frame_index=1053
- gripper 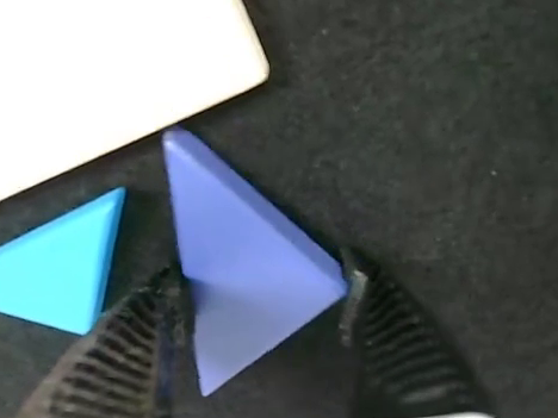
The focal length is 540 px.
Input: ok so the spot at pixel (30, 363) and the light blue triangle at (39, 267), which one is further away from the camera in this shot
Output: the spot at pixel (30, 363)
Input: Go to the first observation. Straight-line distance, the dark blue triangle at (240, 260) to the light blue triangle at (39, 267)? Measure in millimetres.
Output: 42 mm
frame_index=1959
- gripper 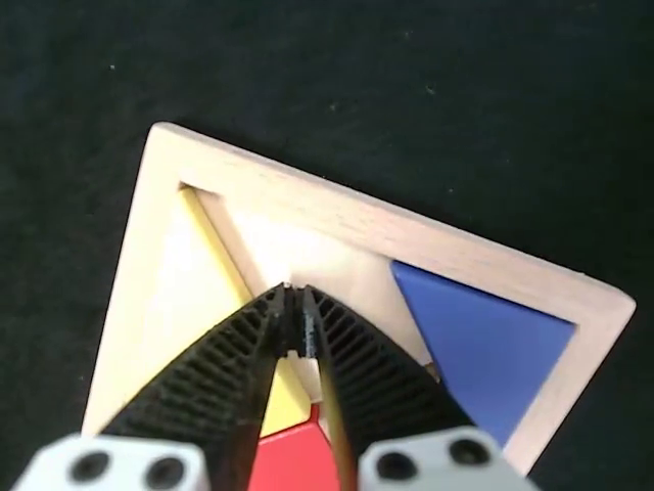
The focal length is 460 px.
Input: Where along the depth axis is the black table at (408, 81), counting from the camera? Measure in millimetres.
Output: 115 mm
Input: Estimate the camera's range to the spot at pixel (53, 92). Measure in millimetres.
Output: 115 mm
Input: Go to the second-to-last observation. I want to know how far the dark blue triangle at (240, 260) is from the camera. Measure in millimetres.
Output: 111 mm
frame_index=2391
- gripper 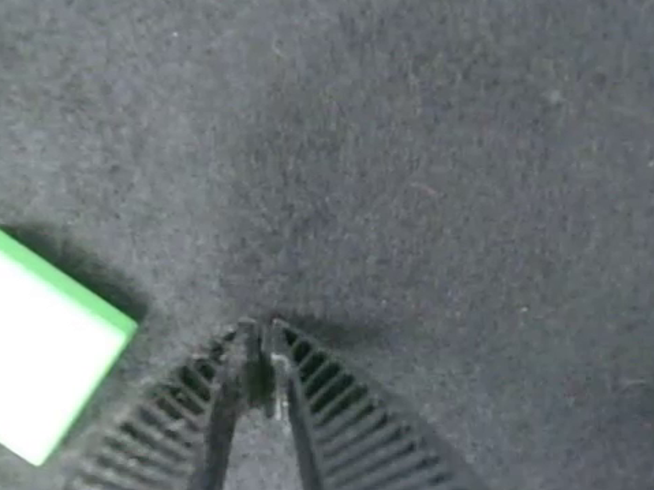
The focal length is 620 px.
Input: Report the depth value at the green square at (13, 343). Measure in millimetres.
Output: 116 mm
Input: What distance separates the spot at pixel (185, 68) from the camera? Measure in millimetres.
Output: 114 mm
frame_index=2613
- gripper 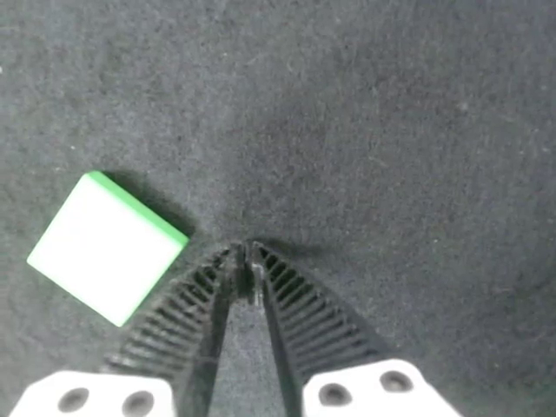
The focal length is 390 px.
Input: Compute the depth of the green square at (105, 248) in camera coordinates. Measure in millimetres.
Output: 118 mm
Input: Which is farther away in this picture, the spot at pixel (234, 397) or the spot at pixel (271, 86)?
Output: the spot at pixel (234, 397)
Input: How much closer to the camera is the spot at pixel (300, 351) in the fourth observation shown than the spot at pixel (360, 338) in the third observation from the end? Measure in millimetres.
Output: 21 mm
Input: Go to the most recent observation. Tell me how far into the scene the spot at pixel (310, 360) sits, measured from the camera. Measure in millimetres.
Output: 81 mm
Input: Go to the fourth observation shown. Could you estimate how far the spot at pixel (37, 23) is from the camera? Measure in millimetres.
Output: 115 mm
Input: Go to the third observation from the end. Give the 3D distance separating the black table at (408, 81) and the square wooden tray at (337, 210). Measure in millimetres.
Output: 36 mm
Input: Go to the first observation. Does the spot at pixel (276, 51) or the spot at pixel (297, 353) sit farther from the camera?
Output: the spot at pixel (297, 353)
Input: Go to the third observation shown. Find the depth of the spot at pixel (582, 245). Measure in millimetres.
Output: 118 mm
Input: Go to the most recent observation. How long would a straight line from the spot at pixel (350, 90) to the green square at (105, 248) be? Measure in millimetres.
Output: 85 mm
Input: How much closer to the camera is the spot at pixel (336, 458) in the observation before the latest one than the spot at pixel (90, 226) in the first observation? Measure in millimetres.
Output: 21 mm
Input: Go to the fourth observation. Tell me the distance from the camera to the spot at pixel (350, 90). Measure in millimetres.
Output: 113 mm
